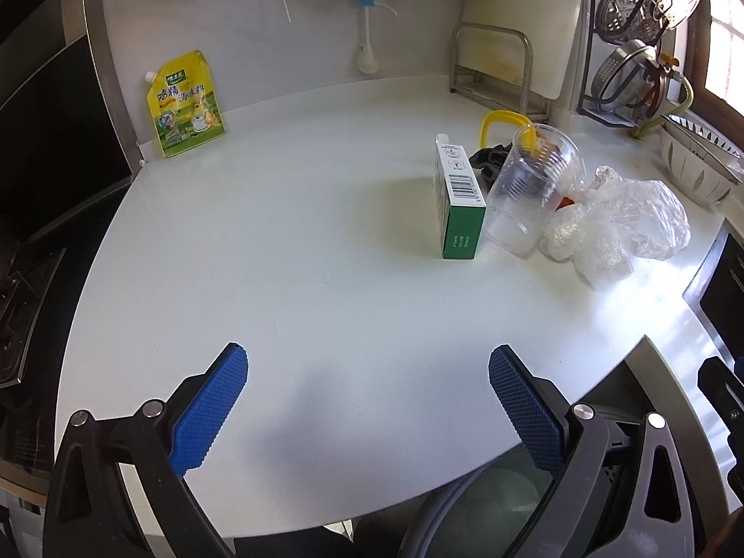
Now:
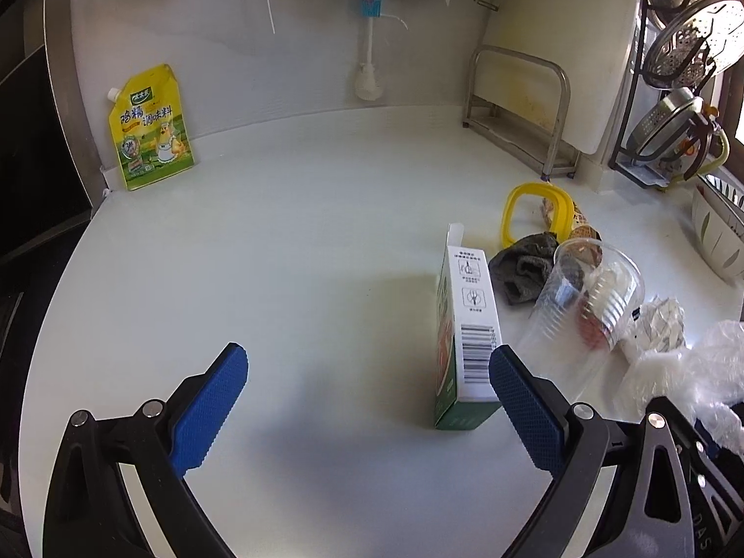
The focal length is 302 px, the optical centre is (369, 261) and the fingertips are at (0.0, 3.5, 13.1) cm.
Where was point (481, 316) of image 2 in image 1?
[462, 171]
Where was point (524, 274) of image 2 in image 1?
[494, 162]
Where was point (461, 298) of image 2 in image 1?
[447, 164]
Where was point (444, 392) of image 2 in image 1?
[443, 228]
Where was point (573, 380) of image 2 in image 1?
[536, 222]
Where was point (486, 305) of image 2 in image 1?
[465, 166]
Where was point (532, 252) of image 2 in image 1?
[499, 149]
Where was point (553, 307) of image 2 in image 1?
[514, 171]
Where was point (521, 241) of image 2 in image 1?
[492, 147]
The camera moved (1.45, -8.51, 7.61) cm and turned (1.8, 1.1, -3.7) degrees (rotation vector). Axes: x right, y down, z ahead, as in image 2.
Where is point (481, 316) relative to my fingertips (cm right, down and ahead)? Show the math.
Match in image 1: (462, 171)
Lens distortion: too large to triangulate
Estimated depth ≈ 14.4 cm
Right of the camera ≈ 5.7 cm
Down from the camera ≈ 2.7 cm
Offset = (right, down, depth) − fingertips = (5.7, 2.7, 14.4) − (0.0, 3.5, 13.1) = (5.7, -0.8, 1.3) cm
Between the fingers? no
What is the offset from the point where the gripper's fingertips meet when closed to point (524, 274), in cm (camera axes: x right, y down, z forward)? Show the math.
Match in image 1: (494, 162)
Lens distortion: too large to triangulate
Estimated depth ≈ 18.3 cm
Right of the camera ≈ 10.4 cm
Down from the camera ≈ 0.8 cm
Offset = (right, down, depth) − fingertips = (10.4, 0.8, 18.3) − (0.0, 3.5, 13.1) = (10.4, -2.7, 5.2) cm
Between the fingers? no
